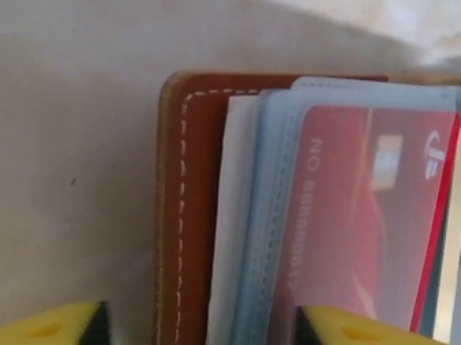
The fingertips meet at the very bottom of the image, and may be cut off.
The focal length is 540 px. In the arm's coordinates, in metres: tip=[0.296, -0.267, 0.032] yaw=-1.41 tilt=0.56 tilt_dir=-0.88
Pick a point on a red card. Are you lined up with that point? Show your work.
Red card: pixel (358, 224)
Spot straight below the gripper: (202, 329)
Error right in the image ≈ 0.030 m
Error up in the image ≈ 0.016 m
Image right, in the arm's axes = (cos(yaw), sin(yaw)) = (cos(-1.41), sin(-1.41)) = (0.160, -0.987)
Image up, in the arm's axes = (-sin(yaw), cos(yaw)) = (0.987, 0.160)
Move = error right × image right + error up × image up = 0.030 × (0.160, -0.987) + 0.016 × (0.987, 0.160) = (0.021, -0.027) m
Target = tip + move = (0.296, -0.267) + (0.021, -0.027) = (0.317, -0.294) m
Length of the move = √(0.021² + (-0.027)²) = 0.034 m
Lined up (within 0.02 m)? 0.034 ≥ 0.02, so no
